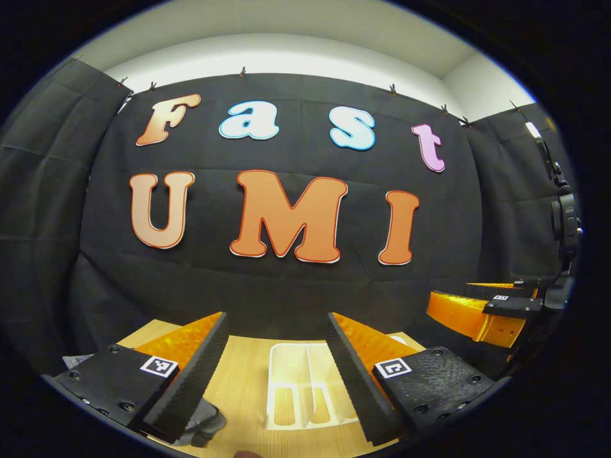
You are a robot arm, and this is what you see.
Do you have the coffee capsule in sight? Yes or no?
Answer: no
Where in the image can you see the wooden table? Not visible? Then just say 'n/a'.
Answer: (x=242, y=388)
